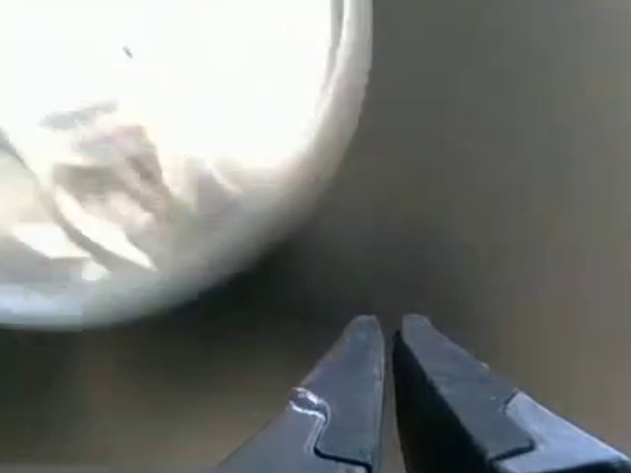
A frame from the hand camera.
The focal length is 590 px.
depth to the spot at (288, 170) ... 116mm
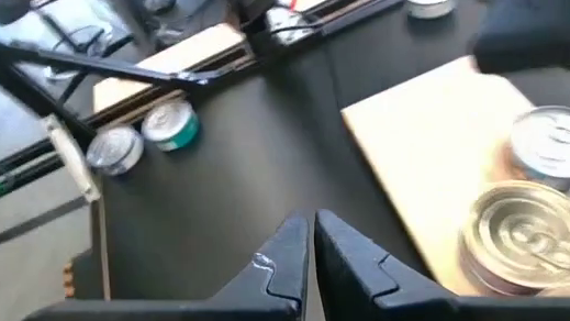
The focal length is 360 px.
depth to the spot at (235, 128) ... 583mm
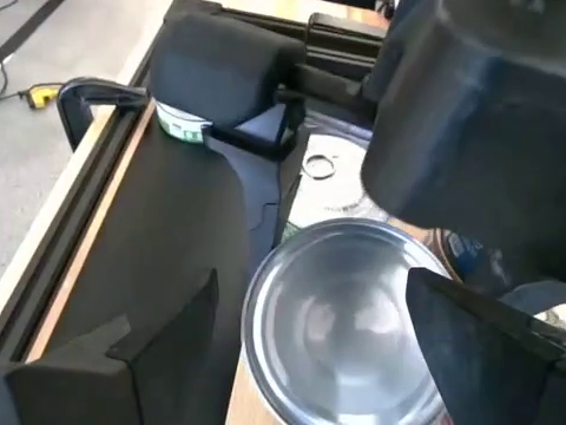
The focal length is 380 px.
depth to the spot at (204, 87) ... 109mm
